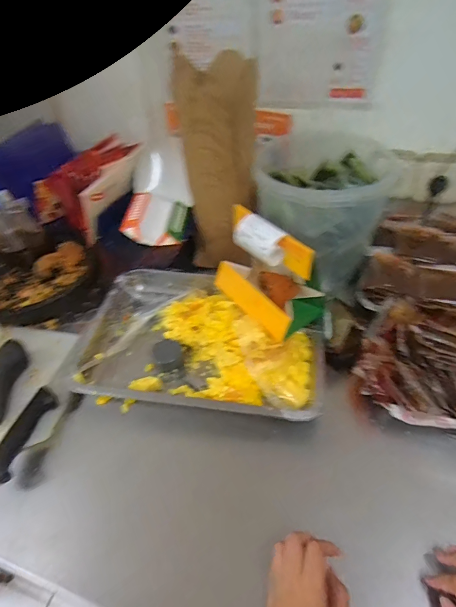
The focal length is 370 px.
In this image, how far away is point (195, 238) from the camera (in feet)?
2.48

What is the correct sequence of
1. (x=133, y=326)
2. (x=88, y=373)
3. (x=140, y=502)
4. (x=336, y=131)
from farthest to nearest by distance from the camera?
(x=336, y=131) → (x=133, y=326) → (x=88, y=373) → (x=140, y=502)

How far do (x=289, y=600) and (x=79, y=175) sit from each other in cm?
77.3

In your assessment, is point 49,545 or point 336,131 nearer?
point 49,545

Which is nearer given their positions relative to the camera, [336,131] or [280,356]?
[280,356]

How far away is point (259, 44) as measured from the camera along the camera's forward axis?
2.332 ft

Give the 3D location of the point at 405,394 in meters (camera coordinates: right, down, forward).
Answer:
(0.243, 0.125, 0.507)

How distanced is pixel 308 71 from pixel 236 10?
17.2 cm

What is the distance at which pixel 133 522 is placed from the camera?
519 mm

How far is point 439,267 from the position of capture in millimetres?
672

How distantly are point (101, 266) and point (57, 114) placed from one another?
0.39 metres

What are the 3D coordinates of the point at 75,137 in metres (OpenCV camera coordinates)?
(-0.373, -0.406, 0.905)

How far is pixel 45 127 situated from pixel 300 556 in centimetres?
98.2

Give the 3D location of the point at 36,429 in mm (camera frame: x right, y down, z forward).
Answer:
(-284, 186, 547)

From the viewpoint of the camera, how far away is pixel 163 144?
2.929 feet

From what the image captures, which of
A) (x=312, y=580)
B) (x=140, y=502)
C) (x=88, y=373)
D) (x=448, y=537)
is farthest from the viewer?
(x=88, y=373)

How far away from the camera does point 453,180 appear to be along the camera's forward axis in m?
0.69

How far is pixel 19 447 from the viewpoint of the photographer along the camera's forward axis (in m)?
0.53

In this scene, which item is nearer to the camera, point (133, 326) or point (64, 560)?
point (64, 560)

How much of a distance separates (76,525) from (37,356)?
28.4cm

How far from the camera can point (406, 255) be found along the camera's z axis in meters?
0.70

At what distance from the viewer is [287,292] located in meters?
0.63

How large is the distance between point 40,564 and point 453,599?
459mm
